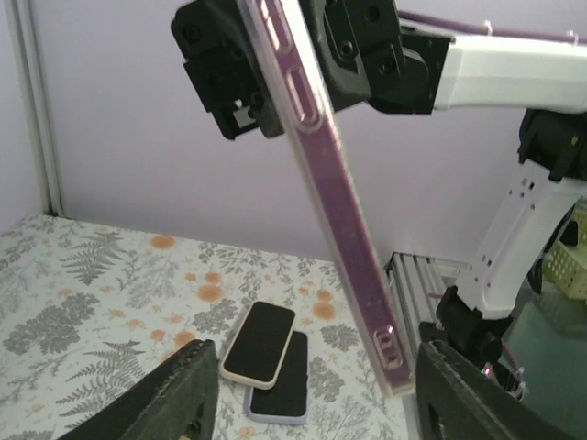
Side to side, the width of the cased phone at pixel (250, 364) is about 76 millimeters.
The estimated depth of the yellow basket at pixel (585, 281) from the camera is 790 millimeters.
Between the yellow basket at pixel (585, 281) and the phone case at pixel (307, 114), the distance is 908 millimeters.
